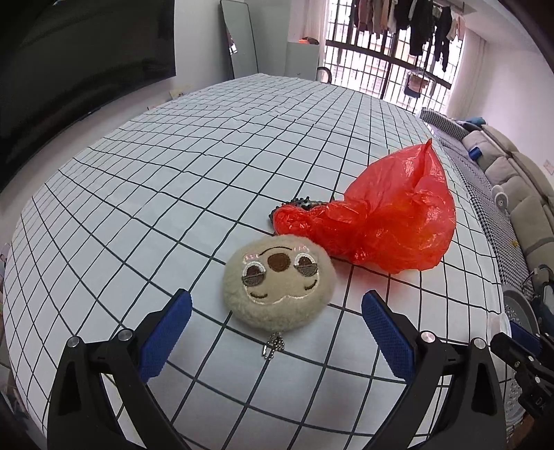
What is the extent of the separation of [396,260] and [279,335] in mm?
101

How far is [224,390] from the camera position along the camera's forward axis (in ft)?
0.357

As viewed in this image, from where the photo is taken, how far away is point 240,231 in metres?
0.198

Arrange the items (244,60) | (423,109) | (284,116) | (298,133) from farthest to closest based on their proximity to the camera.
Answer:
(423,109), (244,60), (284,116), (298,133)

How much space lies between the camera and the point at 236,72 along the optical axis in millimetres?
1561

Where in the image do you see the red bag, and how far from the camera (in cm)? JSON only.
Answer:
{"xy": [388, 225], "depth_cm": 13.5}

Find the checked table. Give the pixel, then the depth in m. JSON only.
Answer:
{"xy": [173, 180], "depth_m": 0.241}

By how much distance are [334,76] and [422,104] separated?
64.97 inches

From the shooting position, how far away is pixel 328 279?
13.1 centimetres

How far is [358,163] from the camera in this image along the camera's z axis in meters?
0.300

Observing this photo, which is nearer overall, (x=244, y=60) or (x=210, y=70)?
(x=210, y=70)

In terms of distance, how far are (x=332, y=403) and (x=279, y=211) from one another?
15.0 cm

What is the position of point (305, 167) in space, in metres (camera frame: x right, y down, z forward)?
(0.038, -0.086, 0.276)

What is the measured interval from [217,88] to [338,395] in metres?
0.834

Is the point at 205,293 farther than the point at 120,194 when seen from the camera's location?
No

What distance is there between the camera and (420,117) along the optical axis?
1.969 m

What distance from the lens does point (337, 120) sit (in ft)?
1.382

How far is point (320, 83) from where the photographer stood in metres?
0.768

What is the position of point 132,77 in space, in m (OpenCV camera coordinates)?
(-0.879, -0.933, 0.792)
